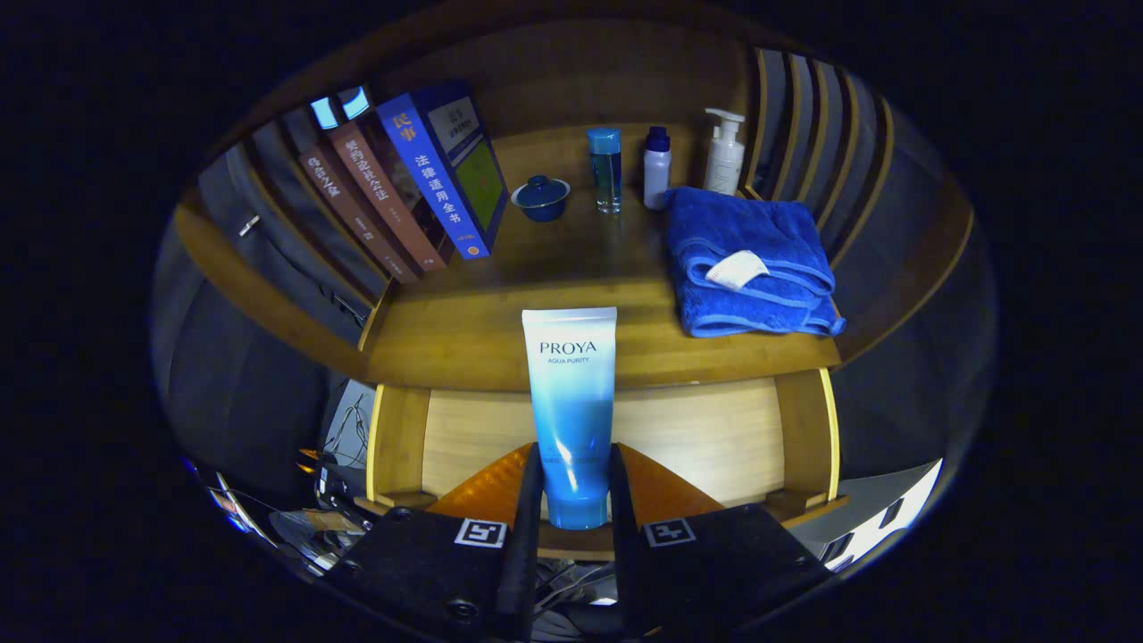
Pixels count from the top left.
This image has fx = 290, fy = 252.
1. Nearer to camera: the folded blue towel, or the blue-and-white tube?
The blue-and-white tube.
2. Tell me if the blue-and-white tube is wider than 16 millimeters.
Yes.
